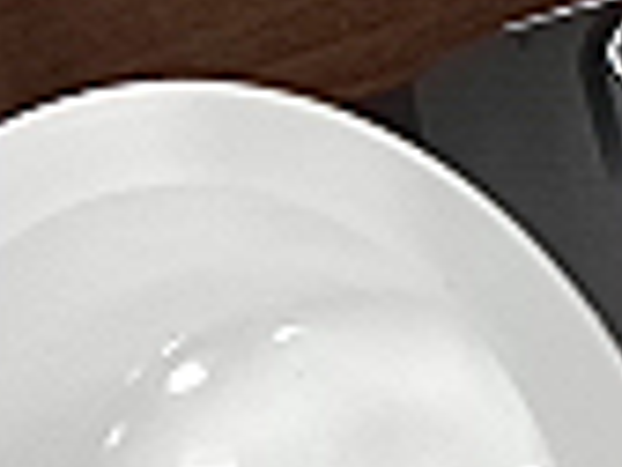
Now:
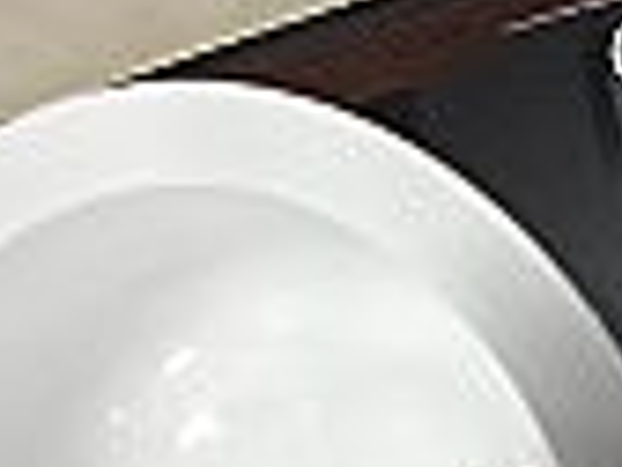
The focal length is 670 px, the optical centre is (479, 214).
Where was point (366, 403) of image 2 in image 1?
[361, 275]
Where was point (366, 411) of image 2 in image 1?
[361, 282]
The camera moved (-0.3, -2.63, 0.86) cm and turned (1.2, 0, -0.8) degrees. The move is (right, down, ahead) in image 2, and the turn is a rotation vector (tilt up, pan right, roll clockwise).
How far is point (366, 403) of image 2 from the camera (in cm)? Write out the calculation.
Same point in image 1: (361, 275)
Lens distortion: small
With the camera's turn undone = (361, 275) rotated by (-1.2, 0, 0.8) degrees = (360, 288)
Parallax in y = 288 - 403 = -115 px
Pixels from centre = 288 - 214 = 74 px
Depth = (focal length * move down - pixels from centre * move ahead) / parallax = (670 * (-2.63) - 74 * 0.86) / (-115) = (-1762.1 - 63.64) / (-115) = -1825.74 / (-115) = 15.9 cm
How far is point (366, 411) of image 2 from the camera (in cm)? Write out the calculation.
Same point in image 1: (361, 282)
Lens distortion: small
With the camera's turn undone = (361, 282) rotated by (-1.2, 0, 0.8) degrees = (360, 295)
Parallax in y = 295 - 411 = -116 px
Pixels from centre = 295 - 214 = 81 px
Depth = (focal length * move down - pixels from centre * move ahead) / parallax = (670 * (-2.63) - 81 * 0.86) / (-116) = (-1762.1 - 69.66) / (-116) = -1831.76 / (-116) = 15.8 cm
